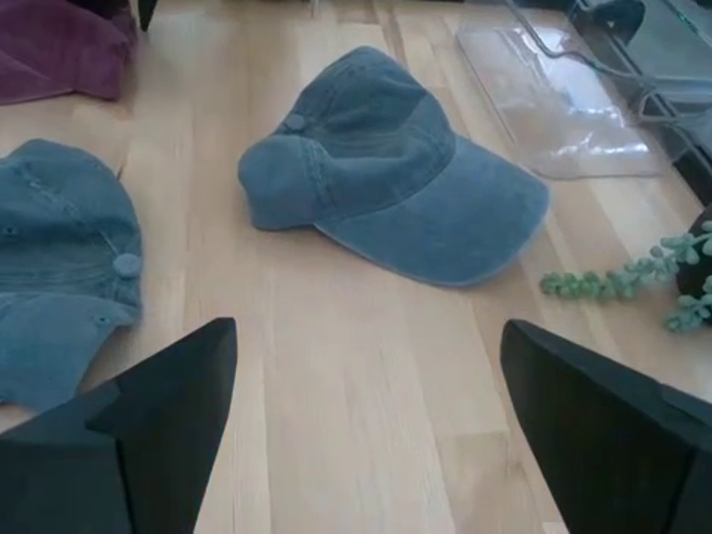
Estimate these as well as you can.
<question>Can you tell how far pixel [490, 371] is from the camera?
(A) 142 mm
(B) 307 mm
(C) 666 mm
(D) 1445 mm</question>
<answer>(B)</answer>
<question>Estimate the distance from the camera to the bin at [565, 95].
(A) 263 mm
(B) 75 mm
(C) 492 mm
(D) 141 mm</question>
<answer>(C)</answer>
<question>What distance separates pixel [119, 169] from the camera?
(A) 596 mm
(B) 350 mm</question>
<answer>(B)</answer>
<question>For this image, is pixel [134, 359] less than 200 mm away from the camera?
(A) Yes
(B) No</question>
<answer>(B)</answer>
